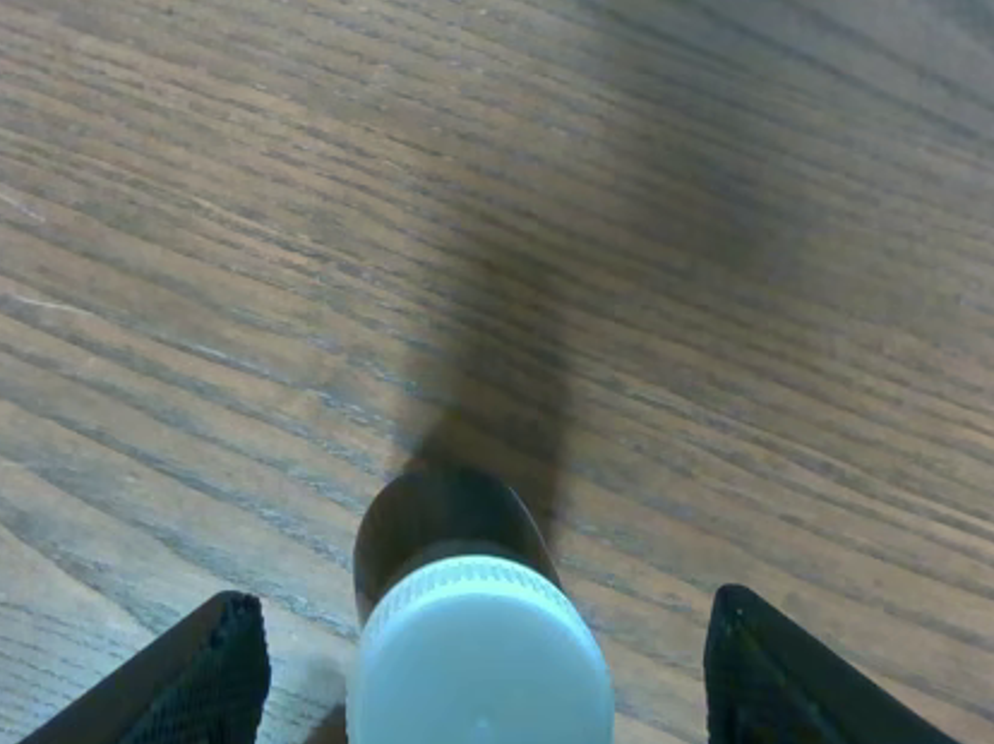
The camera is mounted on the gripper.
gap between jaw tips and the white cap (inches)? Just the number.
0.5
